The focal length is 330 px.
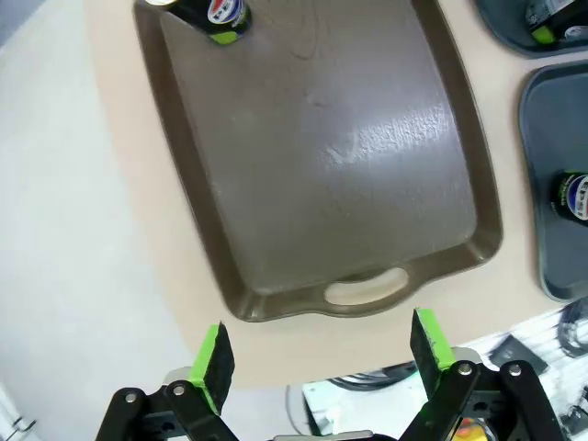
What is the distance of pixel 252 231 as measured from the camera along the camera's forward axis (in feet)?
1.107

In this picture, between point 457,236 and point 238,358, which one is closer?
point 457,236

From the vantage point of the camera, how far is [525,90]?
253 mm

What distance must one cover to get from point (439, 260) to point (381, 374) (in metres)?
0.272

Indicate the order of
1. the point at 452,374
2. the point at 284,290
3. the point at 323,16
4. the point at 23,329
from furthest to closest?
1. the point at 23,329
2. the point at 284,290
3. the point at 323,16
4. the point at 452,374

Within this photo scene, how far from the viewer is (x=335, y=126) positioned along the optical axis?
11.66 inches

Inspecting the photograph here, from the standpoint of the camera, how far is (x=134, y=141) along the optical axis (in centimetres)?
32.6

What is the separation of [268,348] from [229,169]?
21.2cm

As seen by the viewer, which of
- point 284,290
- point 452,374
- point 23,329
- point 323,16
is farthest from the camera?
point 23,329

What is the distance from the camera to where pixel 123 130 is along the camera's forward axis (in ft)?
1.063

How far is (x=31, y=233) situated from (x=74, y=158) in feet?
0.533

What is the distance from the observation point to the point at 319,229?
12.90 inches

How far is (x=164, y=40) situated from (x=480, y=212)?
1.218 feet

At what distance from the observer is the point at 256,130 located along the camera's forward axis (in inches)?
12.06

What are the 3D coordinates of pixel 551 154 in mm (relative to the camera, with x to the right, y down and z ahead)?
(265, -87, 272)

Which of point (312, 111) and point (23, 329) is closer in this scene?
point (312, 111)

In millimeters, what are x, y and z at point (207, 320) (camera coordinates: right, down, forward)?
(-112, 99, 378)

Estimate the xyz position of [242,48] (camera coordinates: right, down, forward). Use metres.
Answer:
(-0.057, -0.184, 0.284)

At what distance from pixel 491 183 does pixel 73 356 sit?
64.7 centimetres

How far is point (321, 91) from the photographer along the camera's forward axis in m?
0.288

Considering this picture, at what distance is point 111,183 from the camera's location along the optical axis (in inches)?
13.56

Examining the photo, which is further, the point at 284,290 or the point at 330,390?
the point at 330,390

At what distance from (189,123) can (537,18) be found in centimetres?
37.0
